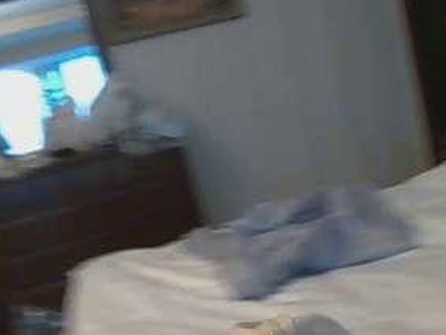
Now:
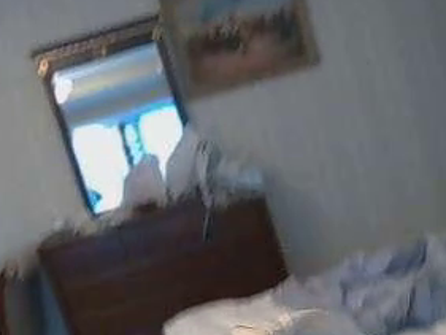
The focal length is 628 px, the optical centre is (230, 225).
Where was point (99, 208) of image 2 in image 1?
[14, 152]
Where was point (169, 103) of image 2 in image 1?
[91, 50]
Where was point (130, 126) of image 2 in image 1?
[51, 70]
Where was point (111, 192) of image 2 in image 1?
[28, 136]
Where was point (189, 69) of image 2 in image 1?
[113, 13]
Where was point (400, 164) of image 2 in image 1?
[320, 122]
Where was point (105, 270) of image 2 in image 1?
[19, 217]
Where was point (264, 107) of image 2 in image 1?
[187, 57]
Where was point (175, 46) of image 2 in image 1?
out of view
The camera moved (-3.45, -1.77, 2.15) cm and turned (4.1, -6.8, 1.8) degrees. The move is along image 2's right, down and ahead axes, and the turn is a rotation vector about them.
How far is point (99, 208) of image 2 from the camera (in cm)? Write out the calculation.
Match in image 1: (14, 152)
Lens distortion: small
Corrected for the turn = (14, 152) rotated by (-4.1, 6.8, -1.8) degrees = (94, 204)
Shift in x = 94 - 99 = -5 px, too small to triangulate
Estimated depth: about 353.1 cm
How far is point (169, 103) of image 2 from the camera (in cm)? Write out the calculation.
Match in image 1: (91, 50)
Lens distortion: small
Corrected for the turn = (91, 50) rotated by (-4.1, 6.8, -1.8) degrees = (165, 104)
Shift in x = 165 - 169 = -4 px, too small to triangulate
Estimated depth: about 354.2 cm
